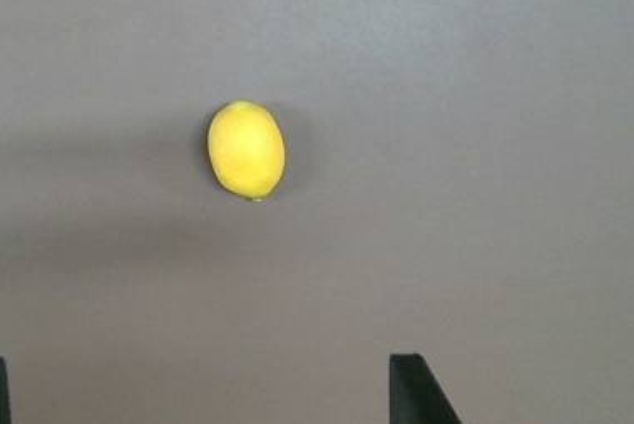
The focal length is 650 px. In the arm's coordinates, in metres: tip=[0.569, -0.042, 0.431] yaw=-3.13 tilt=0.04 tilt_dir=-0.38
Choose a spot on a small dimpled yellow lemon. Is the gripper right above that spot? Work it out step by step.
Small dimpled yellow lemon: pixel (246, 148)
Spot straight below the gripper: (244, 153)
Error right in the image ≈ 0.002 m
Error up in the image ≈ 0.005 m
Image right, in the arm's axes = (cos(yaw), sin(yaw)) = (cos(-3.13), sin(-3.13)) = (-1.000, -0.012)
Image up, in the arm's axes = (-sin(yaw), cos(yaw)) = (0.012, -1.000)
Move = error right × image right + error up × image up = 0.002 × (-1.000, -0.012) + 0.005 × (0.012, -1.000) = (-0.002, -0.005) m
New position = tip + move = (0.569, -0.042) + (-0.002, -0.005) = (0.567, -0.047) m
Distance to move = √((-0.002)² + (-0.005)²) = 0.005 m
Lined up (within 0.02 m)? 0.005 < 0.02, so yes
